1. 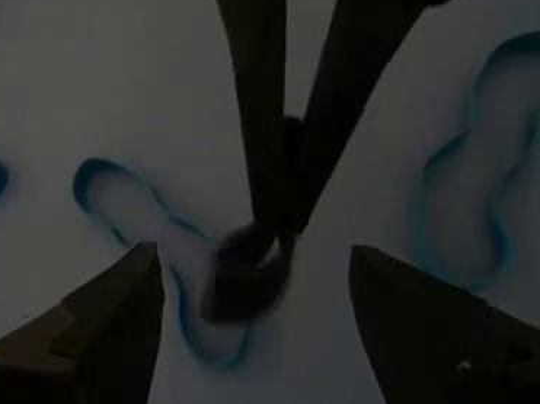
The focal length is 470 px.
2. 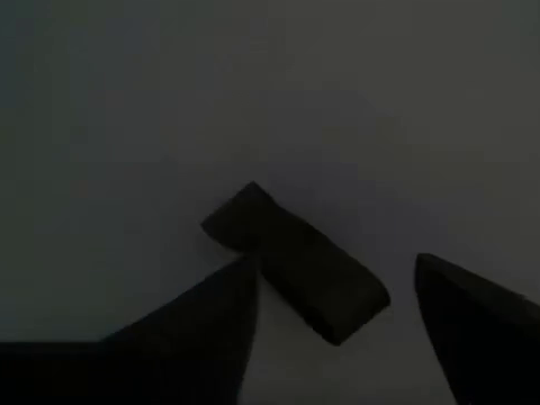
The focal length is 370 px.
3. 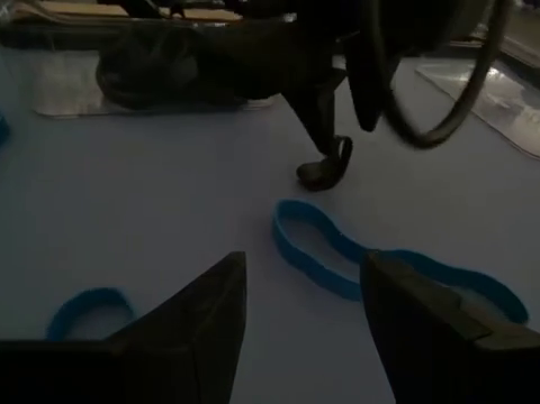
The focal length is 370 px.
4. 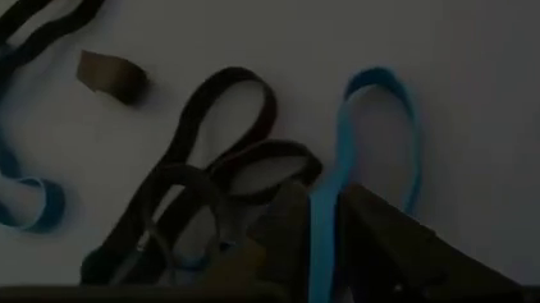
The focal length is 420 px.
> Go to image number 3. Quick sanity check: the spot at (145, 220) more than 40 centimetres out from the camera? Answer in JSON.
{"answer": false}
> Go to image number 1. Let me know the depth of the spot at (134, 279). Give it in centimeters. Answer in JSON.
{"answer_cm": 8.3}
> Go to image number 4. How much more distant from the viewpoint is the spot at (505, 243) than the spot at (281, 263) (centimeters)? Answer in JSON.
{"answer_cm": 10.1}
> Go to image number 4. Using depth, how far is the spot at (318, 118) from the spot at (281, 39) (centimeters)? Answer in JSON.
{"answer_cm": 5.8}
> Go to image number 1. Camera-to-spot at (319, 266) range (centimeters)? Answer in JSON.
{"answer_cm": 25.9}
